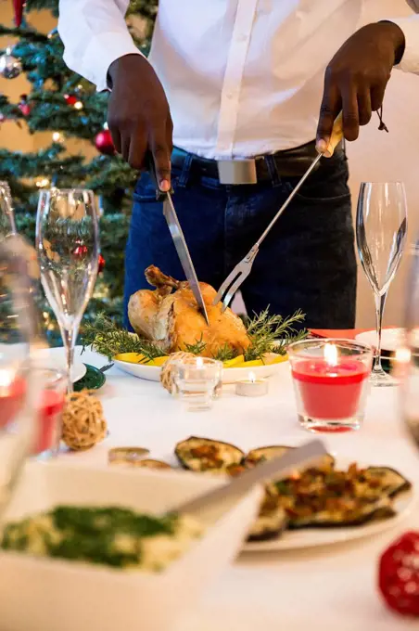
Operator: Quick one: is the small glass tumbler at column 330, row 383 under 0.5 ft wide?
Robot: Yes
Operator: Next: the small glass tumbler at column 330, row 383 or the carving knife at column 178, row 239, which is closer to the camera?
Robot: small glass tumbler
